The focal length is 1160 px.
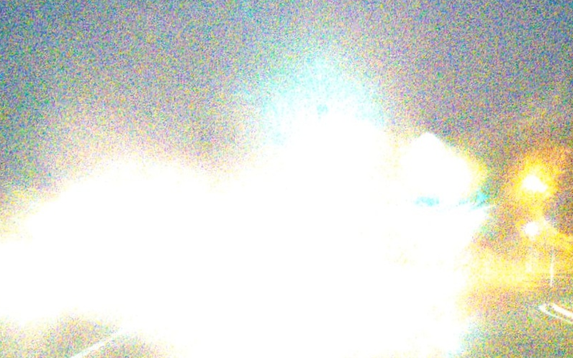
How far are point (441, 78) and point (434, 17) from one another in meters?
2.17

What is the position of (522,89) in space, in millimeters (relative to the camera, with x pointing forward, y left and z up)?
(43095, -8807, 3188)

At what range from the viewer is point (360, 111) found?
4393 centimetres

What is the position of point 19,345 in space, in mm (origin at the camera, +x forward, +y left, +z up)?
(16314, 3682, -2206)

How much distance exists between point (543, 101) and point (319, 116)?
8.33 metres

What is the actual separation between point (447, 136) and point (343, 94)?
4224mm

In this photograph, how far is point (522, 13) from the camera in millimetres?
42906

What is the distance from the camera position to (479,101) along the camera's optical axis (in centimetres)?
4335

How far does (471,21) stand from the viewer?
43.1 meters

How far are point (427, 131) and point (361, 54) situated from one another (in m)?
3.69

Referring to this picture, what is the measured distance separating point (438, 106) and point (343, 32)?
14.5 feet

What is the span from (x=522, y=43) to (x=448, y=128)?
13.3 feet

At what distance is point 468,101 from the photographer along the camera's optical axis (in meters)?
43.5

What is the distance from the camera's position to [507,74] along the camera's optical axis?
1699 inches

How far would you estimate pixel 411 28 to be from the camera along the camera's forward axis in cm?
4359

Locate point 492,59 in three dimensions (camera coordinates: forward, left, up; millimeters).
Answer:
(43208, -7711, 4277)

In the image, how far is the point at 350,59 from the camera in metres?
43.8

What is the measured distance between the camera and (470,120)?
143 ft
